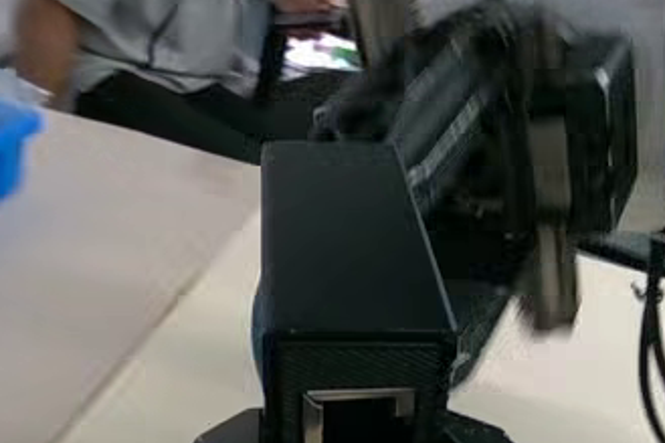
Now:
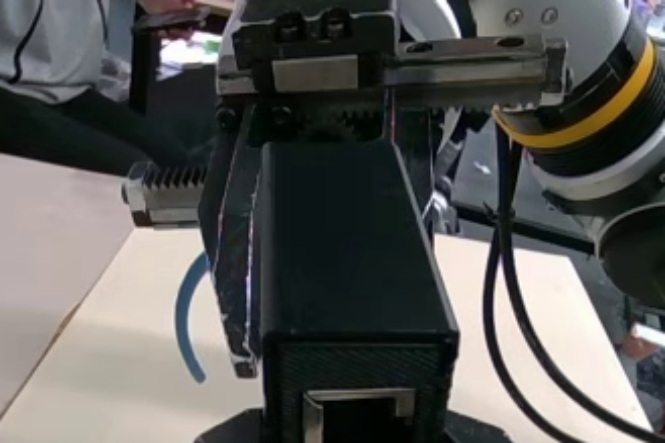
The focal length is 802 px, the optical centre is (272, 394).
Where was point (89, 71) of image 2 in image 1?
[219, 65]
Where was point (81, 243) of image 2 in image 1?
[202, 223]
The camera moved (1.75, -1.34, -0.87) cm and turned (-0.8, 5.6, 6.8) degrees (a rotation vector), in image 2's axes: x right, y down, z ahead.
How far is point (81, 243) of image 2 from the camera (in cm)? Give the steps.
Match in image 1: (202, 223)
Lens distortion: small
With the camera's turn undone = (202, 223) rotated by (0.8, -5.6, -6.8) degrees = (101, 223)
Parallax in x = 101 - 81 = 20 px
Pixels from centre = 101 - 272 = -171 px
Depth = (focal length * move right - pixels from centre * move ahead) / parallax = (802 * 1.75 - (-171) * (-0.87)) / 20 = (1403.5 - 148.77) / 20 = 1254.73 / 20 = 62.7 cm
